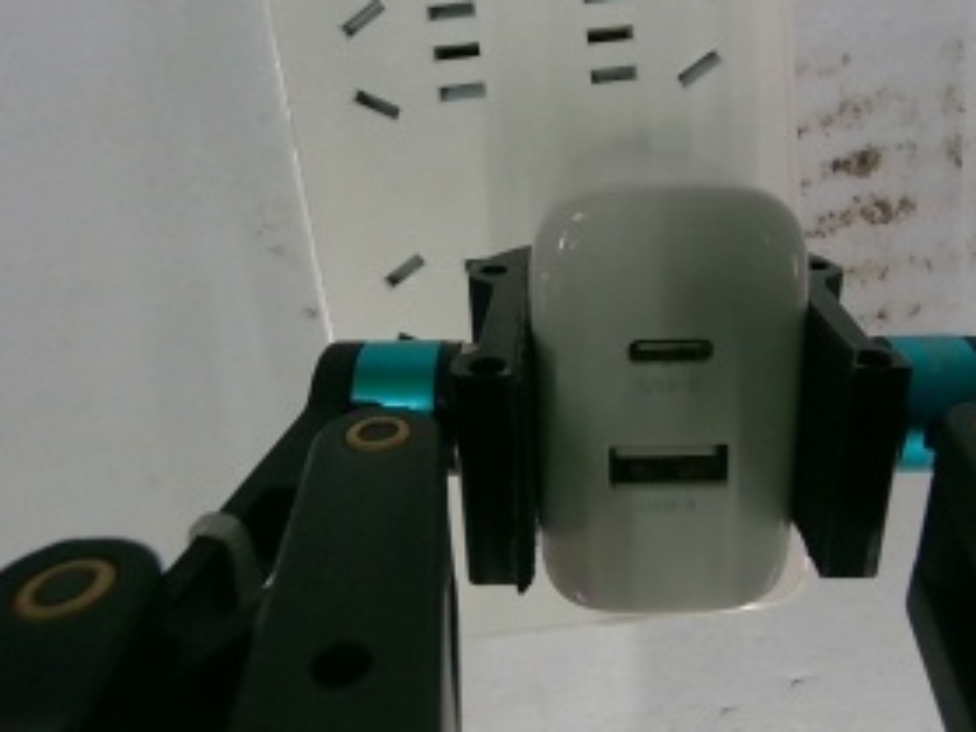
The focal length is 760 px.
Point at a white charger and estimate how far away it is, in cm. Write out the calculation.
Pixel: (669, 264)
Opposite edges: (669, 187), (669, 607)
Span in pixels = 607 − 187 = 420 px
Real span ≈ 5.2 cm
Depth = focal length × real span ÷ span in pixels = 760 × 5.2 ÷ 420 = 9.4 cm
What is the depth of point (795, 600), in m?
0.186
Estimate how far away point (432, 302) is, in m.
0.134
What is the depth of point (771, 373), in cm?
9.0
